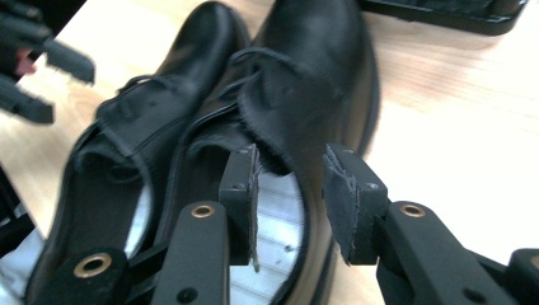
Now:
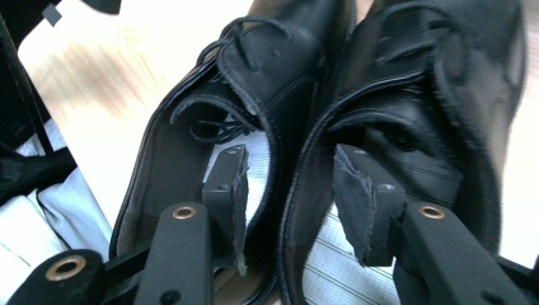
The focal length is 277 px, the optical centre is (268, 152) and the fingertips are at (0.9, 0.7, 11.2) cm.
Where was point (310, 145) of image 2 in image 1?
[176, 172]
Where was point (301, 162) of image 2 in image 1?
[170, 186]
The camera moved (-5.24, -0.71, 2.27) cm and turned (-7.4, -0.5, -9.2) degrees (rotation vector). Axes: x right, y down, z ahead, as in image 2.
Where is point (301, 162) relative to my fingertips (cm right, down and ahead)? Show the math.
Same point in image 1: (170, 186)
Lens distortion: small
With the camera's turn undone = (170, 186) rotated by (7.4, 0.5, 9.2) degrees = (172, 134)
Disparity in x = 172 - 301 = -129 px
Pixels from centre = 172 - 268 = -96 px
Depth = (focal length × move right - pixels from centre × move ahead) / disparity = (277 × (-5.24) - (-96) × 2.27) / (-129) = (-1451.48 - (-217.92)) / (-129) = -1233.56 / (-129) = 9.6 cm
Right of the camera = (x - centre x) × depth / focal length = (301 - 268) × 9.6 / 277 = 1.1 cm
Down from the camera = (y - centre y) × depth / focal length = (162 - 152) × 9.6 / 277 = 0.3 cm
From the fingertips = (right, down, depth) - fingertips = (1.1, 0.3, 9.6) - (0.9, 0.7, 11.2) = (0.2, -0.4, -1.6) cm
If I closed now, would that point be between the fingertips? yes
